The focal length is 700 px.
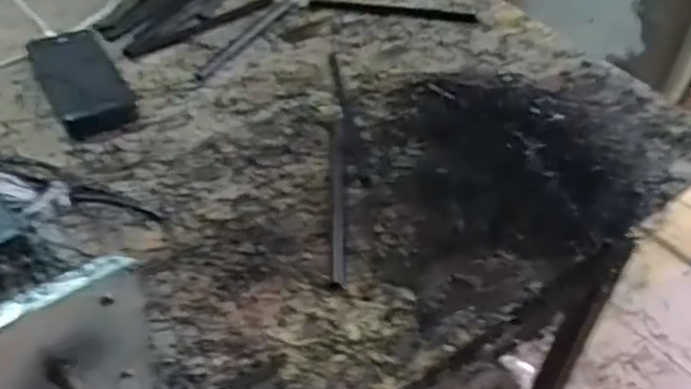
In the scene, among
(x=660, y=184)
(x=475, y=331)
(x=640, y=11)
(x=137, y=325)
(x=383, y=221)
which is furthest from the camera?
(x=640, y=11)

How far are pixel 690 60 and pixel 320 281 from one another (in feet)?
4.628

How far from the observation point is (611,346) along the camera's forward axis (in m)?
1.483

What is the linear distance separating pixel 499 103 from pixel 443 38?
0.211m

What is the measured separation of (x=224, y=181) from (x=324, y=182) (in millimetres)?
91

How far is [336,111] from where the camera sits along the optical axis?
2.362 ft

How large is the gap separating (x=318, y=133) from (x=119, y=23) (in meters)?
0.292

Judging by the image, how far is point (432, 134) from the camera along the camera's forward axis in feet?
2.294

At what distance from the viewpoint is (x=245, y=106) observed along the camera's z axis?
719mm

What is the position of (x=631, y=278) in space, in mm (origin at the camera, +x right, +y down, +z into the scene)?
(654, 193, 1636)

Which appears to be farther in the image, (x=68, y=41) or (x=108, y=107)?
(x=68, y=41)

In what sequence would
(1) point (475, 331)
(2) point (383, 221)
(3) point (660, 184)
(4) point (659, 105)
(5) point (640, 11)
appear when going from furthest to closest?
1. (5) point (640, 11)
2. (4) point (659, 105)
3. (3) point (660, 184)
4. (2) point (383, 221)
5. (1) point (475, 331)

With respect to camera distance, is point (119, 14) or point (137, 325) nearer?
point (137, 325)

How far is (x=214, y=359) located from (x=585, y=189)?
0.356 meters

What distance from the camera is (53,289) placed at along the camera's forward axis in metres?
0.372

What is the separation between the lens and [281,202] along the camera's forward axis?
0.613 metres

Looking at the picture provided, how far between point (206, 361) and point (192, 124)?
0.277m

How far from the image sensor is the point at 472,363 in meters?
0.525

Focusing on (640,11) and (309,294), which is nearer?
(309,294)

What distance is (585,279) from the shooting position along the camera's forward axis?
593mm

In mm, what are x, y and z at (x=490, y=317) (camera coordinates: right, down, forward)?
(112, 95, 543)

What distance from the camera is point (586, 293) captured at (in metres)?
0.598

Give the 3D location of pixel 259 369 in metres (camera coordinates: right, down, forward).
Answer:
(-0.060, 0.122, 0.484)
